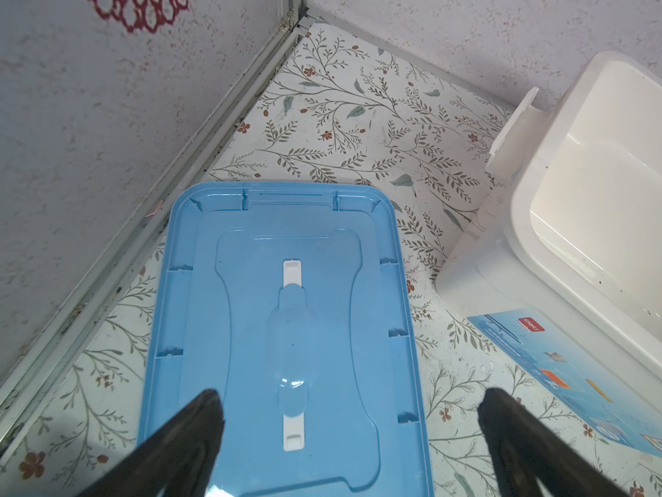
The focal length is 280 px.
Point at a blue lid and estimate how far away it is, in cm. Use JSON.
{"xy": [281, 325], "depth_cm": 28.0}
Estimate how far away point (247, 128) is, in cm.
35.8
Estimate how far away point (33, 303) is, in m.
0.272
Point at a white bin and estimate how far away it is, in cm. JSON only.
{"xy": [623, 237], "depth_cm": 33.3}
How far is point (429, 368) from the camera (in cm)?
29.7
